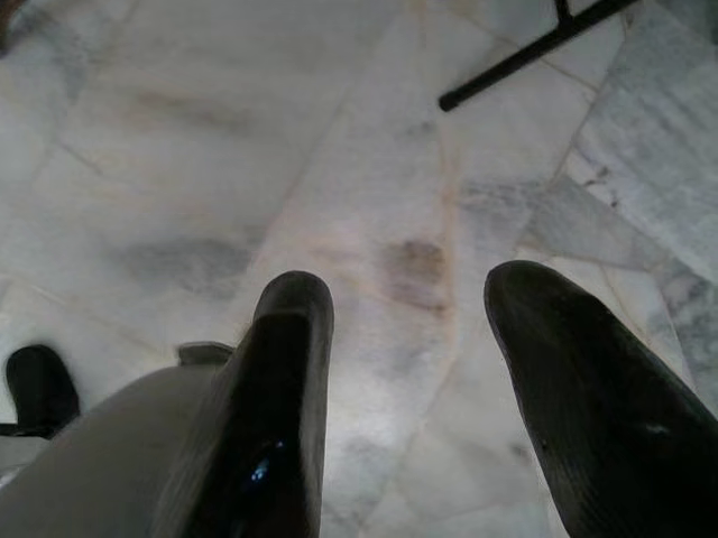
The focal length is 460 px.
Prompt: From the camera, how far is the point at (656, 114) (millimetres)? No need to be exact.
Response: 680 millimeters

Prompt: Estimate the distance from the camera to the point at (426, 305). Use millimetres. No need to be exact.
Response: 644 millimeters

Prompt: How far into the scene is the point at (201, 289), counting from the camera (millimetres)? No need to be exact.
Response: 625 millimeters

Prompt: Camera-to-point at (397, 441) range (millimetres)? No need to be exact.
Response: 639 millimeters

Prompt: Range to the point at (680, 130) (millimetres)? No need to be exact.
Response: 682 millimeters

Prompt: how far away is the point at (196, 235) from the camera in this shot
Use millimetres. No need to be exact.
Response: 625 millimeters

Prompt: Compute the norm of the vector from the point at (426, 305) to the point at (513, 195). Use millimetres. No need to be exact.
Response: 206 millimeters

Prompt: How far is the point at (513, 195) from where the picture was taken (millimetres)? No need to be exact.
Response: 657 millimeters

